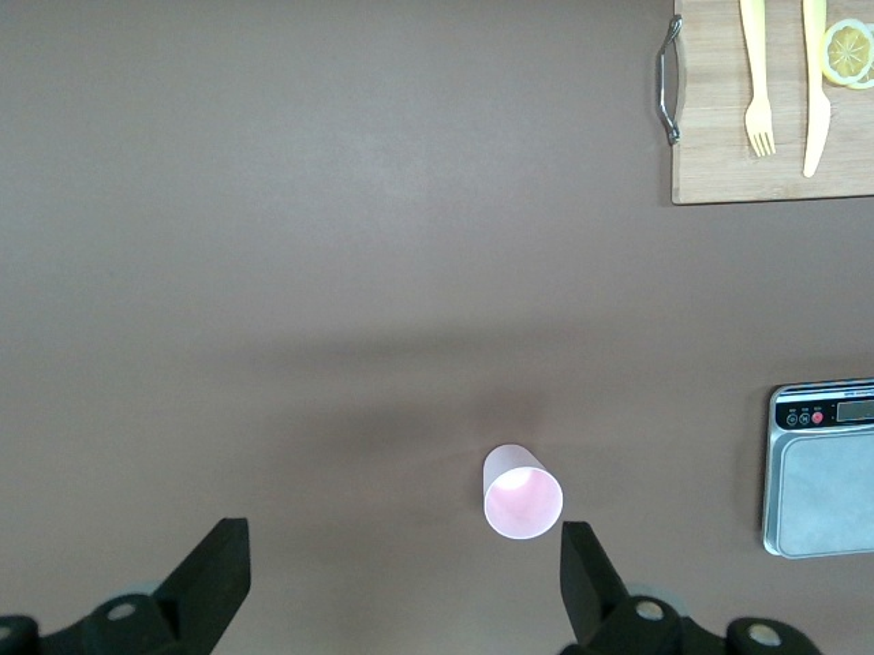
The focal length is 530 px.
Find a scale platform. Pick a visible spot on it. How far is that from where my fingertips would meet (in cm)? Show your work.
Where the fingertips would meet: pixel (408, 533), depth ≈ 16.4 cm
Scale platform: pixel (817, 515), depth ≈ 58.3 cm
Ahead = object depth - fingertip depth = 58.3 - 16.4 = 41.9 cm
Right of the fingertips ≈ 42.8 cm
Down from the fingertips ≈ 14.0 cm
Straight-line distance = √(ahead² + right² + down²) = √(41.9² + 42.8² + 14.0²) = 61.5 cm
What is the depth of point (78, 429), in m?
0.546
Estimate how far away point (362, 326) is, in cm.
54.5
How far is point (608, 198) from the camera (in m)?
0.536
